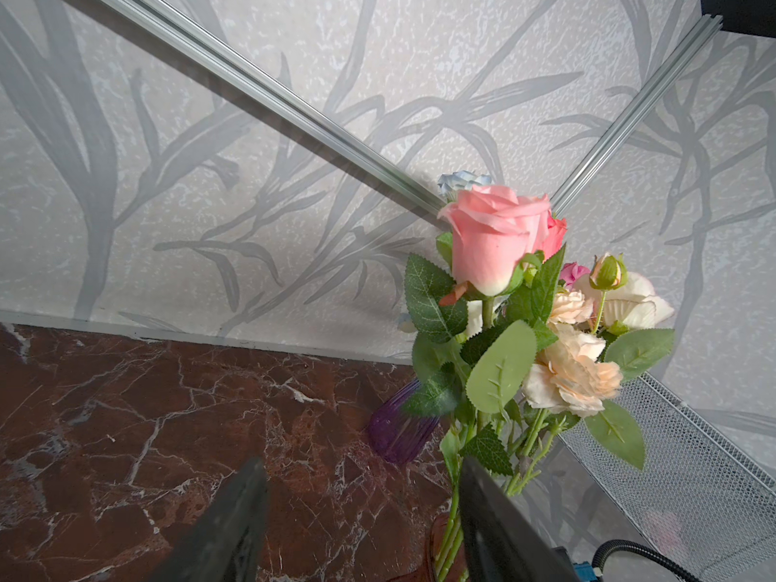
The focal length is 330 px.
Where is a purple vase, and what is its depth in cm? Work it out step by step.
Position in the image: (400, 433)
Edges: (385, 402), (422, 448)
Span in pixels = √((422 − 385)² + (448 − 402)²) = 59 px
Actual span ≈ 10.3 cm
Depth = focal length × actual span ÷ span in pixels = 330 × 10.3 ÷ 59 = 57.6 cm
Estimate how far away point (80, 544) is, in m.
0.300
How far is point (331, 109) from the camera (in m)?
0.467
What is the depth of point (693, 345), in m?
0.601
